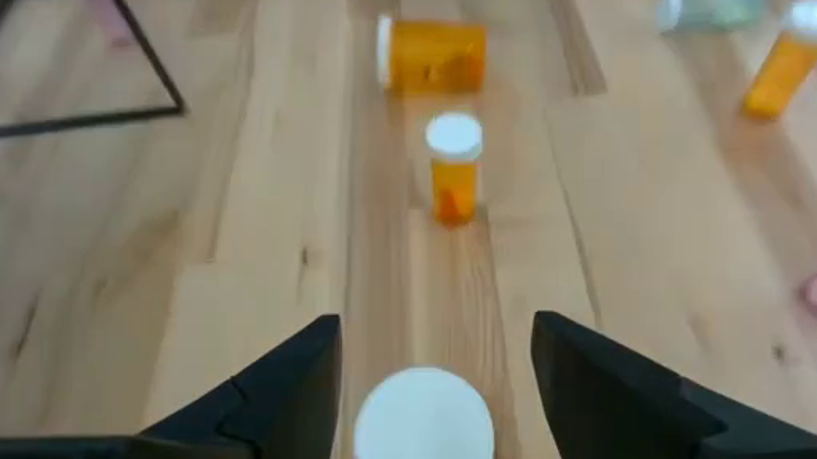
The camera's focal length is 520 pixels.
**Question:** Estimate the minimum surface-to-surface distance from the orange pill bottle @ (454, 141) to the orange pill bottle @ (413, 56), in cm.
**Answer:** 9.3

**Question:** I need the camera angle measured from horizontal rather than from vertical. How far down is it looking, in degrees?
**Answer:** 55

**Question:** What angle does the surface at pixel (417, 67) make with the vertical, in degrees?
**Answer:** 8

